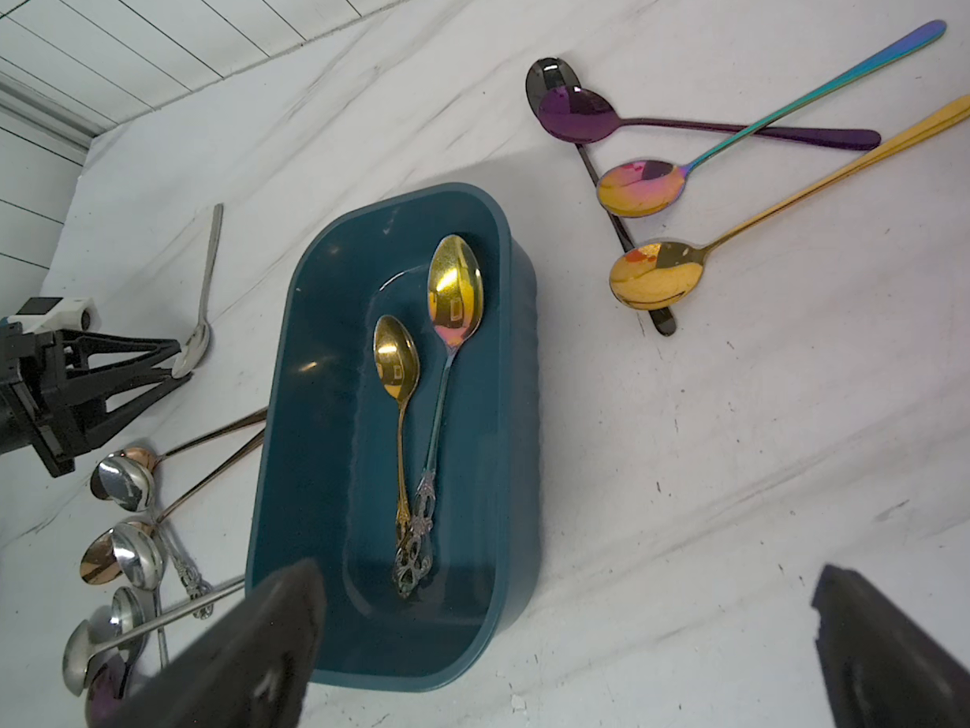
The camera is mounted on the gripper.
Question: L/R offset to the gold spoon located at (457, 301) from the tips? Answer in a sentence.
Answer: With respect to the gripper tips, the lateral displacement of the gold spoon located at (457, 301) is 72mm left.

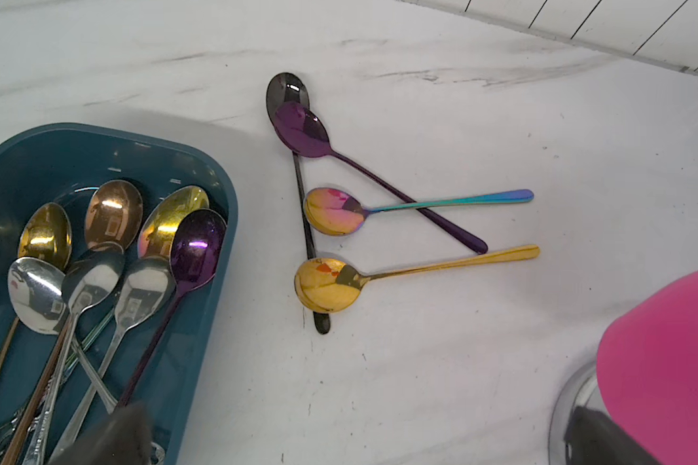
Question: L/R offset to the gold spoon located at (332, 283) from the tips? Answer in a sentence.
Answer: With respect to the gripper tips, the lateral displacement of the gold spoon located at (332, 283) is 19mm left.

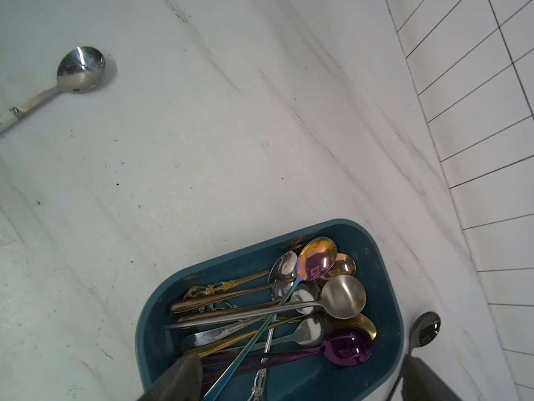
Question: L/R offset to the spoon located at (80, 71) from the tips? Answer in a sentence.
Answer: With respect to the gripper tips, the lateral displacement of the spoon located at (80, 71) is 226mm left.

